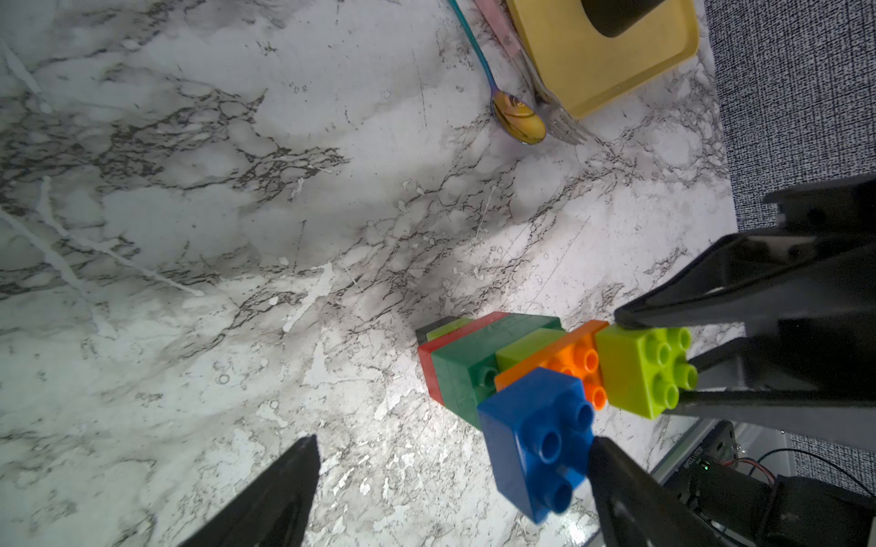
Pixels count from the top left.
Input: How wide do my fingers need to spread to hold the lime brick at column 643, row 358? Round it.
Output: Roughly 3 centimetres
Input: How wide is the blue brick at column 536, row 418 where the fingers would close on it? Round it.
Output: Roughly 3 centimetres
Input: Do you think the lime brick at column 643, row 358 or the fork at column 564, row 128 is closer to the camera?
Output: The lime brick
